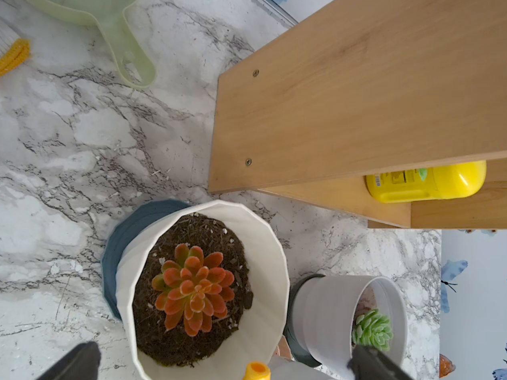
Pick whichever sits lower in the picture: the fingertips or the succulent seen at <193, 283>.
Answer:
the fingertips
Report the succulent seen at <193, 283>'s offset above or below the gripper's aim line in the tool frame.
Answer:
5.9 cm down
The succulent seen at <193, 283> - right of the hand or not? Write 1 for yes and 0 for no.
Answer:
0
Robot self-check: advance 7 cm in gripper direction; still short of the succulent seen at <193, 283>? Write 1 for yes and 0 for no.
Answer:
1
